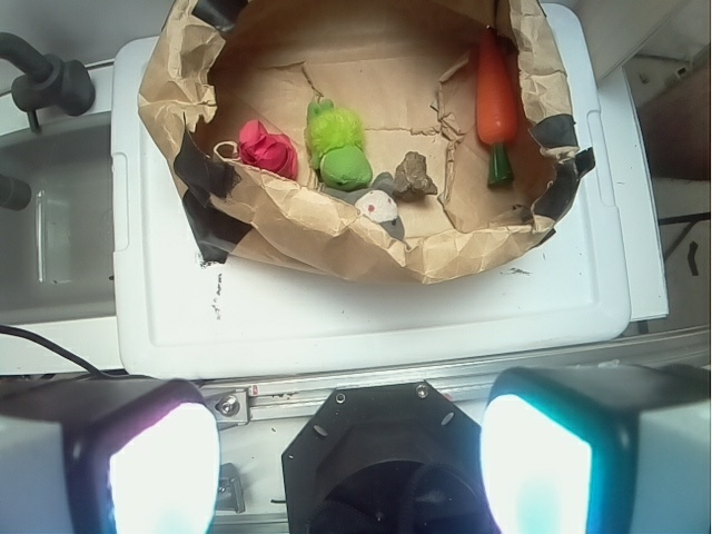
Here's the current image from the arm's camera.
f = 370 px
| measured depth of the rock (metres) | 0.266 |
